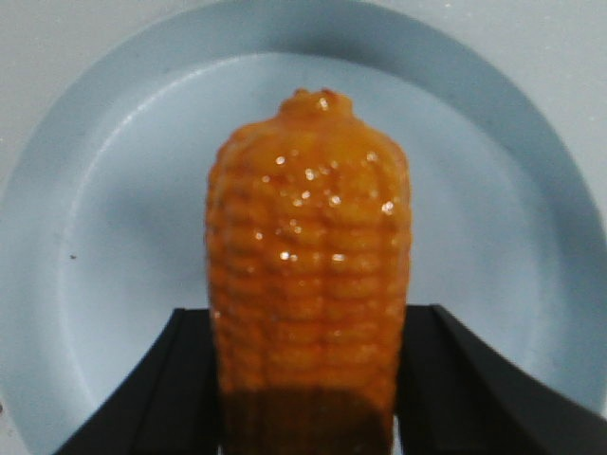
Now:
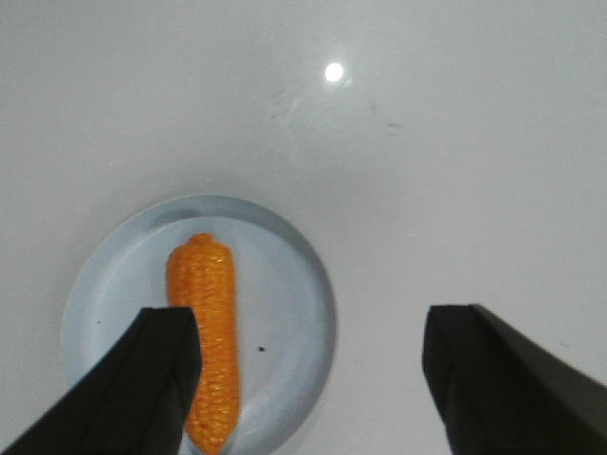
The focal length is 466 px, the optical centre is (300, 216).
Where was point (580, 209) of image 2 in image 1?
out of view
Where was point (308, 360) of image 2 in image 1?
hidden
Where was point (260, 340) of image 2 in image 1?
hidden
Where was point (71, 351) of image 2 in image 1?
[16, 311]
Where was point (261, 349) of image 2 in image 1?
hidden
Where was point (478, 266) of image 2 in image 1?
out of view
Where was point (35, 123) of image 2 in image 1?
out of view
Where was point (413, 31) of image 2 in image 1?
out of view
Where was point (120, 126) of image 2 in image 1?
out of view
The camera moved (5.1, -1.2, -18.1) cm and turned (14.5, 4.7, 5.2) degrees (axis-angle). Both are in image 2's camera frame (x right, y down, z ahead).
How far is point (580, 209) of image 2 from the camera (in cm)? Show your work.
In image 1: out of view, so can't triangulate
Estimated depth ~ 34.7 cm
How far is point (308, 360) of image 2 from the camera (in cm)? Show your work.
In image 1: hidden, so can't triangulate
Estimated depth ~ 32.3 cm
